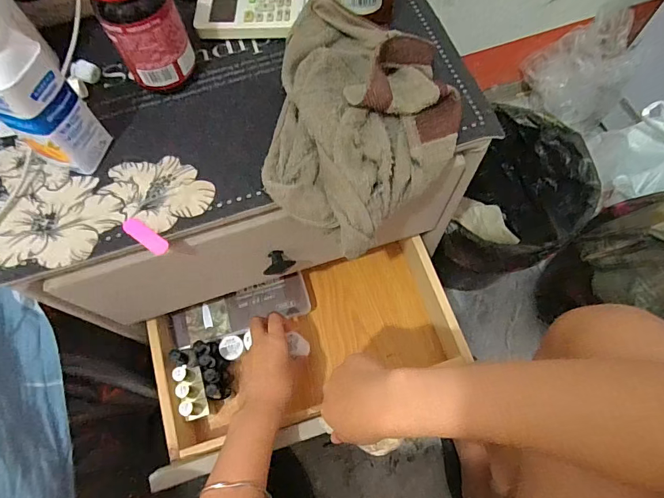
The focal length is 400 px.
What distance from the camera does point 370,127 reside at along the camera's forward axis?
337 mm

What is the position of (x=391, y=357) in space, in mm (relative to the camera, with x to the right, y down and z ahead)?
(84, 155, 562)

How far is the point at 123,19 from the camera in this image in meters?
0.343

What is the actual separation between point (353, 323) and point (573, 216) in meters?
0.347

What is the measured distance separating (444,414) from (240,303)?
35.9 centimetres

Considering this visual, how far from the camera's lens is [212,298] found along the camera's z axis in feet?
1.842

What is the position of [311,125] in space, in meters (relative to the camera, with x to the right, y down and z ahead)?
(-0.017, -0.102, 0.342)

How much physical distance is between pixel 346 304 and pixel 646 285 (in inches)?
16.50

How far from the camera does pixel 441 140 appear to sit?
33.9 cm

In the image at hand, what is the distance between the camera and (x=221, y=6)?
429mm

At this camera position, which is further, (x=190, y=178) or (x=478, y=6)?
(x=478, y=6)

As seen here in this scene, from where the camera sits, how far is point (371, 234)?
1.115ft

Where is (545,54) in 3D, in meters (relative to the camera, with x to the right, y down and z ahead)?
(0.433, -0.392, 0.846)

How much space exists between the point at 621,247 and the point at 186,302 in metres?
0.612

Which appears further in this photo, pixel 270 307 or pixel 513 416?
pixel 270 307

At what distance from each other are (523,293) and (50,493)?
0.759 meters

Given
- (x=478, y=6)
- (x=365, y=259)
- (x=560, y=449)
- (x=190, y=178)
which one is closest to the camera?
(x=560, y=449)

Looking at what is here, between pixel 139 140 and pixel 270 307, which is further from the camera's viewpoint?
pixel 270 307

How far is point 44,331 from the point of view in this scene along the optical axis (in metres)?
0.409

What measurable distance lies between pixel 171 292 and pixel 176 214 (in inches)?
7.72

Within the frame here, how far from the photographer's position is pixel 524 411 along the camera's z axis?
25.0cm

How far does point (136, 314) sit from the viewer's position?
0.486 meters

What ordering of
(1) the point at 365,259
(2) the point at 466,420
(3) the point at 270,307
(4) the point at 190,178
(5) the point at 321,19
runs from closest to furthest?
(2) the point at 466,420
(4) the point at 190,178
(5) the point at 321,19
(3) the point at 270,307
(1) the point at 365,259
